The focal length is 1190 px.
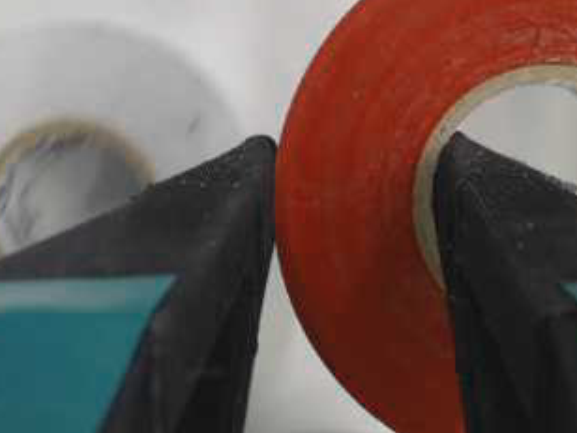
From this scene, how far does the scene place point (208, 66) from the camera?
25.8 centimetres

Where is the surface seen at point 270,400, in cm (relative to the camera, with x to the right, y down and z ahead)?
(-0.4, 3.9, 25.7)

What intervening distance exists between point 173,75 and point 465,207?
0.127 m

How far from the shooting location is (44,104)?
0.242m

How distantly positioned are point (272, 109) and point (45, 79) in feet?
0.158

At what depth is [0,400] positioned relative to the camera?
0.256 feet

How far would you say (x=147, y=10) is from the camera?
0.259 m

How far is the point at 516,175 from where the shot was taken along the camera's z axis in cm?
12.8

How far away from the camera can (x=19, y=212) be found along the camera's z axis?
246mm

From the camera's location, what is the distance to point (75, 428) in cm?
7.7

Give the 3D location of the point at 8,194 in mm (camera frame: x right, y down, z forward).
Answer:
(-57, -5, 245)

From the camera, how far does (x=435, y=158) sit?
0.144 meters

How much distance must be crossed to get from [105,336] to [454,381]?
0.069 m

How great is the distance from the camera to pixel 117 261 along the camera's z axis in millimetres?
111

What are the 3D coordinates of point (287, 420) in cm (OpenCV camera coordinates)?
(0.0, 4.3, 25.6)
